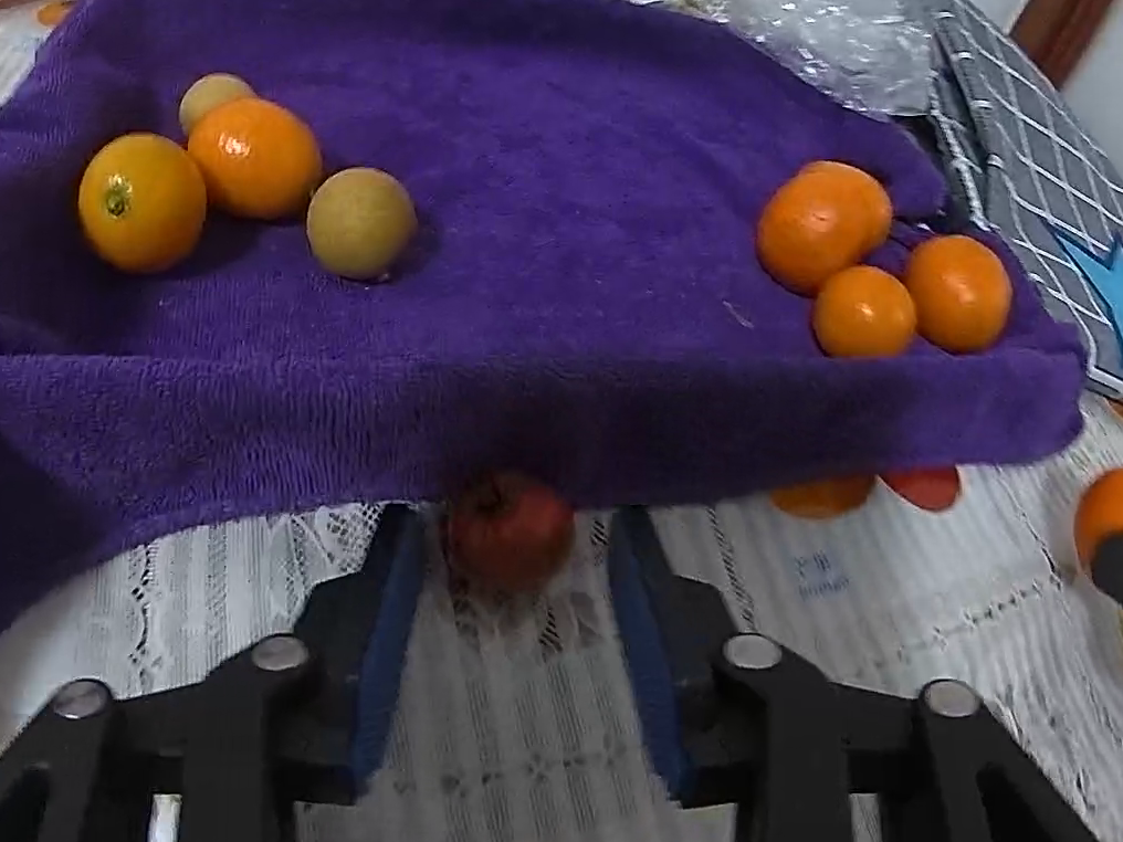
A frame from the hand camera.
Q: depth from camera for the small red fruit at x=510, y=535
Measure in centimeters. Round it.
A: Approx. 12 centimeters
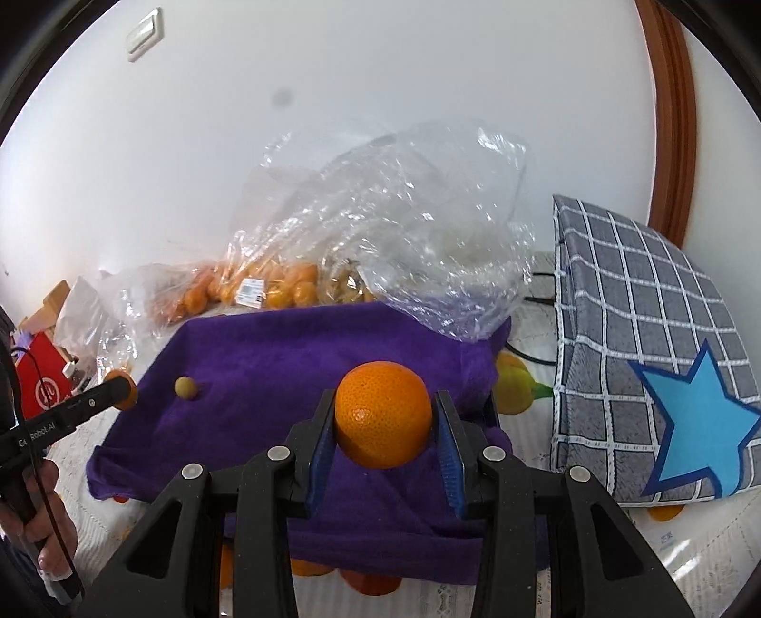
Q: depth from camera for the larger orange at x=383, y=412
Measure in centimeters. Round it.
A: Approx. 9 centimeters
